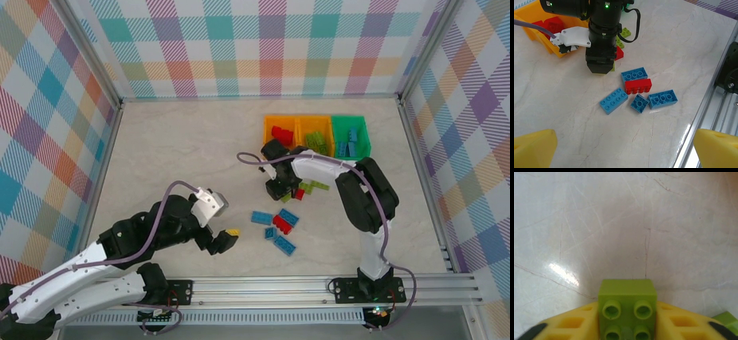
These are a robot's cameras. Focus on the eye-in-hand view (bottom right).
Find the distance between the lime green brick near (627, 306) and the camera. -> Approximately 7.2 cm
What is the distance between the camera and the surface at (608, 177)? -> Approximately 7.4 cm
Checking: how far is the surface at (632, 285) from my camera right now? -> Approximately 8.0 cm
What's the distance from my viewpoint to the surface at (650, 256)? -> Approximately 8.6 cm
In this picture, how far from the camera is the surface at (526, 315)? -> Approximately 9.7 cm
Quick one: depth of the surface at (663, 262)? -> Approximately 8.7 cm
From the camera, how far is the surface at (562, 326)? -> Approximately 6.6 cm
